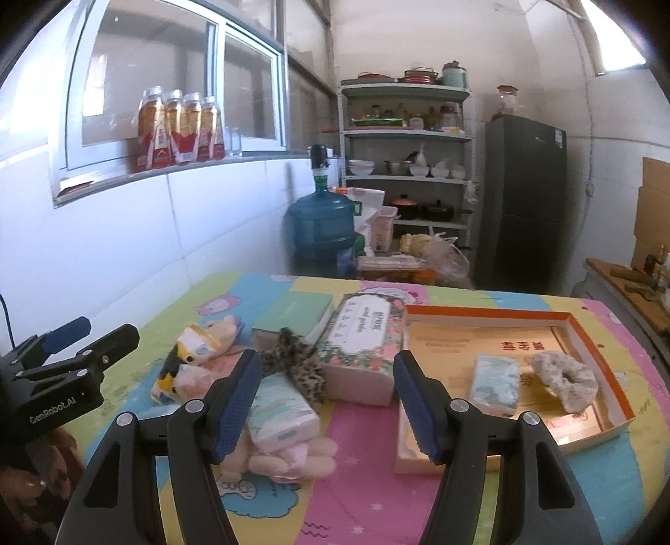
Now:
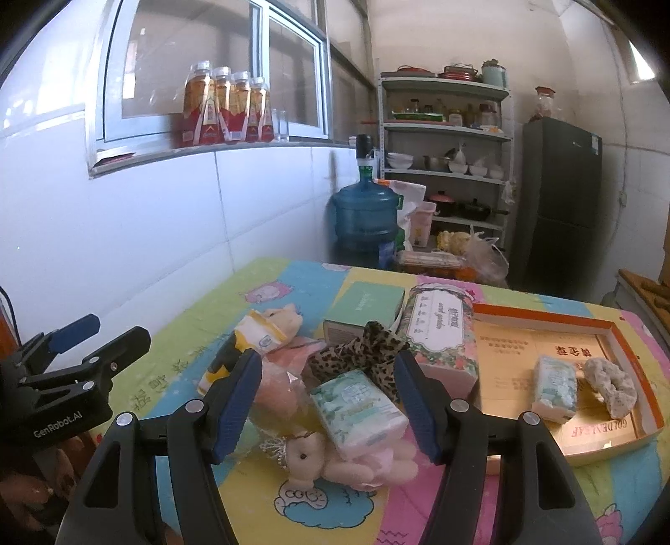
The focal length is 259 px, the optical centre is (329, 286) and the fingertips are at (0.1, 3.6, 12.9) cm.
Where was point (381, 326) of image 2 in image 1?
[291, 332]
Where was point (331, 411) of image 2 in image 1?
[251, 409]
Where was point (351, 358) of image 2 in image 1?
[273, 362]
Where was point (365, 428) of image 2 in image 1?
[275, 424]
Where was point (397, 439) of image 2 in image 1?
[315, 436]
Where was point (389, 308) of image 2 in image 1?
[312, 315]
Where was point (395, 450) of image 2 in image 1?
[311, 446]
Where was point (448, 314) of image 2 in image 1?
[372, 317]
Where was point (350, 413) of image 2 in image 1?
[264, 410]
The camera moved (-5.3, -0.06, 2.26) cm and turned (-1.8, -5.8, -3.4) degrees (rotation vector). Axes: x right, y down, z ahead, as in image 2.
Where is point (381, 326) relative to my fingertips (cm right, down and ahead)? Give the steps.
Match in image 1: (291, 332)
Lens distortion: small
With the camera's turn undone = (291, 332) rotated by (1.8, 5.8, 3.4) degrees = (315, 322)
Shift in x = 315 − 381 = -66 px
Pixels from centre = 315 − 329 = -14 px
Depth = (focal length × move right − pixels from centre × move ahead) ÷ shift = (259 × (-5.3) − (-14) × 2.26) ÷ (-66) = (-1372.7 − (-31.64)) ÷ (-66) = -1341.06 ÷ (-66) = 20.3 cm
Right of the camera = (x − centre x) × depth ÷ focal length = (381 − 329) × 20.3 ÷ 259 = 4.1 cm
Down from the camera = (y − centre y) × depth ÷ focal length = (326 − 286) × 20.3 ÷ 259 = 3.1 cm
From the fingertips = (right, down, depth) − fingertips = (4.1, 3.1, 20.3) − (0.1, 3.6, 12.9) = (4.0, -0.5, 7.4) cm
Between the fingers? no
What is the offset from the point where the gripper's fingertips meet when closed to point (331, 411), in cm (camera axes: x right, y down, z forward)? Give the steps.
Match in image 1: (251, 409)
Lens distortion: too large to triangulate
Estimated depth ≈ 17.8 cm
Right of the camera ≈ 0.2 cm
Down from the camera ≈ 9.3 cm
From the fingertips = (right, down, depth) − fingertips = (0.2, 9.3, 17.8) − (0.1, 3.6, 12.9) = (0.1, 5.7, 4.9) cm
Between the fingers? no
